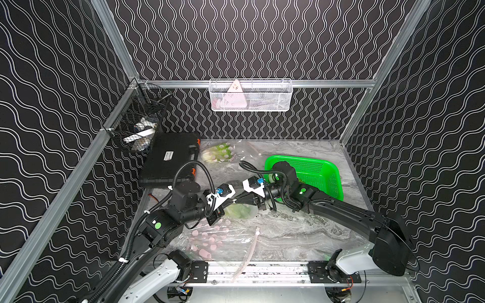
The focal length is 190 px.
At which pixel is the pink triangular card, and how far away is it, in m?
(235, 97), 0.882 m
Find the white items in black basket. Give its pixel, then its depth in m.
(144, 130), 0.767 m
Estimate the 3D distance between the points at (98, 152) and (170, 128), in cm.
57.3
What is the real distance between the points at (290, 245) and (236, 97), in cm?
71.2
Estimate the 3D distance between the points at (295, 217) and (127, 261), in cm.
70.6
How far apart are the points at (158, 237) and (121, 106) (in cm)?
63.7
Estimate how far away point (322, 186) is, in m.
1.02
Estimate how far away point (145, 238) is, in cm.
45.1
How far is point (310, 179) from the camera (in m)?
1.04
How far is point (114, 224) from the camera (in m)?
0.78
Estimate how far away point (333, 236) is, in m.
0.85
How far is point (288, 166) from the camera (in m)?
0.60
